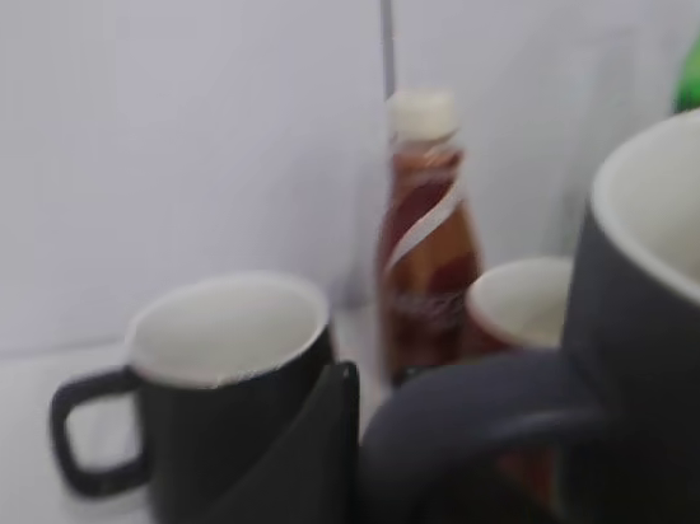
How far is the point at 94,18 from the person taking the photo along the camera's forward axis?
1.064 ft

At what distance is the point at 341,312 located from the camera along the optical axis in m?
0.43

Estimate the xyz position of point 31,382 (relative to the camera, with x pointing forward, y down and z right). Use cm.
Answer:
(37.1, 6.9, -18.4)

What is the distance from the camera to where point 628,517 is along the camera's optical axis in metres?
0.08

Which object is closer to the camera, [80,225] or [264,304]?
[264,304]

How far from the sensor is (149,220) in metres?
0.38

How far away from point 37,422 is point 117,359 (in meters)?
0.06

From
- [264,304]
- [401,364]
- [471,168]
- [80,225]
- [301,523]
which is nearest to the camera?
[301,523]

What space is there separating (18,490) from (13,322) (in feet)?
0.41

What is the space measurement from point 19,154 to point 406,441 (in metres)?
0.33

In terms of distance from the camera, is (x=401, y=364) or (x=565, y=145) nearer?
(x=401, y=364)

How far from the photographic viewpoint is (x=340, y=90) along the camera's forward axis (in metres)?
0.37

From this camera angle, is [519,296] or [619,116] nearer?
[519,296]

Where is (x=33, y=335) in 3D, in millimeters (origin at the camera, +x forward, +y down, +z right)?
(393, 45, -194)

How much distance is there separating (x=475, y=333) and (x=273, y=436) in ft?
0.29

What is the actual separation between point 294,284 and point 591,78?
9.70 inches

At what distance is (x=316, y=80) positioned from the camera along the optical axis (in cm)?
36.2

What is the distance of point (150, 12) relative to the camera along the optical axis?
1.078 feet

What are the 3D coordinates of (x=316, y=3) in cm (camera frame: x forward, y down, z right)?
(34.4, -14.3, -1.9)

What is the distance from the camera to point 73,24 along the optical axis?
32.4 centimetres

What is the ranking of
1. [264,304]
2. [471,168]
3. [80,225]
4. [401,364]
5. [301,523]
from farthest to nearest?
[471,168] > [80,225] > [401,364] > [264,304] > [301,523]

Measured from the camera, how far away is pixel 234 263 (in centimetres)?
40.2

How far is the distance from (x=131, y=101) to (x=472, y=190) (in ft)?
0.70
